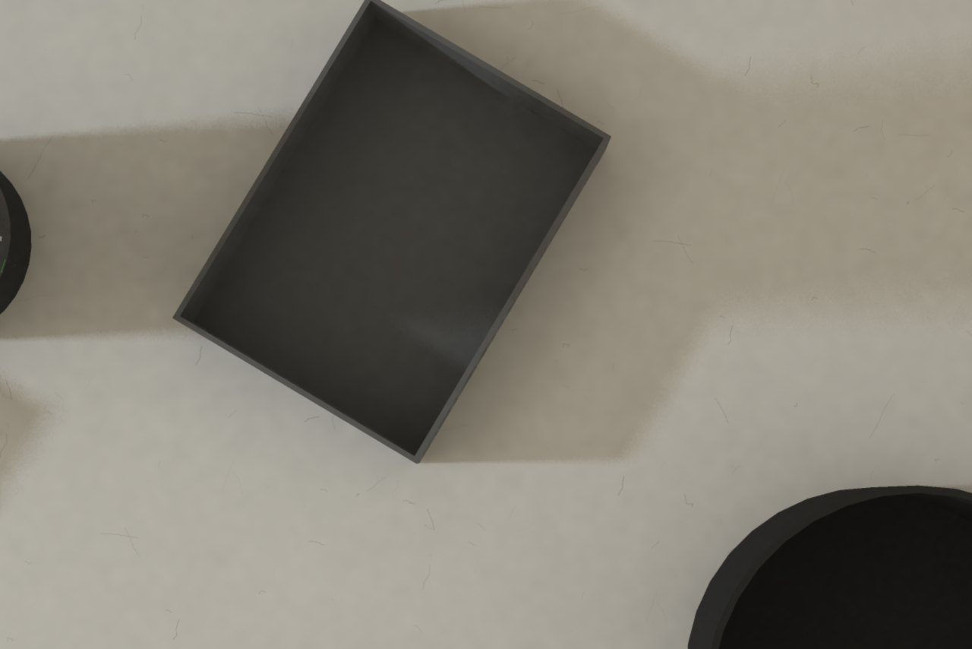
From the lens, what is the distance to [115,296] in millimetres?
888

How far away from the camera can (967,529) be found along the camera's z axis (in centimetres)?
87.9

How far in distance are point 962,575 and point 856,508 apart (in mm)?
55

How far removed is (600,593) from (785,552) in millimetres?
83

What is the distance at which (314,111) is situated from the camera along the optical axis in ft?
2.877

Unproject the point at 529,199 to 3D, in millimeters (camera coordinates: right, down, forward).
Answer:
(19, -55, 888)

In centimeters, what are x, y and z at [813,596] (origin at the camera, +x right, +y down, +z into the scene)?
(14.3, 11.9, 87.7)

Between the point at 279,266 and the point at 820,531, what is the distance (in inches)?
10.41

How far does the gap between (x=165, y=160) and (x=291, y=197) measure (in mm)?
59

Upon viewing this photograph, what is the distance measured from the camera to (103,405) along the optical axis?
885 millimetres

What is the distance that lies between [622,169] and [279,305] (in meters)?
0.163

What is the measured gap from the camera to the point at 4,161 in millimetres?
892

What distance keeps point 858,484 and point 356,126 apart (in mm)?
272

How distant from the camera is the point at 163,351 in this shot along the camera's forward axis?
2.910 ft

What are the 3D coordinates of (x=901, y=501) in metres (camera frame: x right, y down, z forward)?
(0.182, 0.078, 0.879)

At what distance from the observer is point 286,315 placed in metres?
0.885

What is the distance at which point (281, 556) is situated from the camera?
88.1cm

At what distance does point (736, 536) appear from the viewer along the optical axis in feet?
2.895
